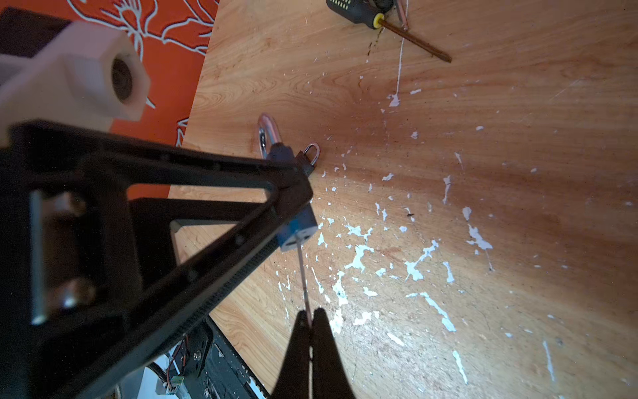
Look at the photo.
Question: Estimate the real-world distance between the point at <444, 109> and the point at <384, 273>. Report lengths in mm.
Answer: approximately 152mm

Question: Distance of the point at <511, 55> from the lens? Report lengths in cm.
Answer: approximately 18cm

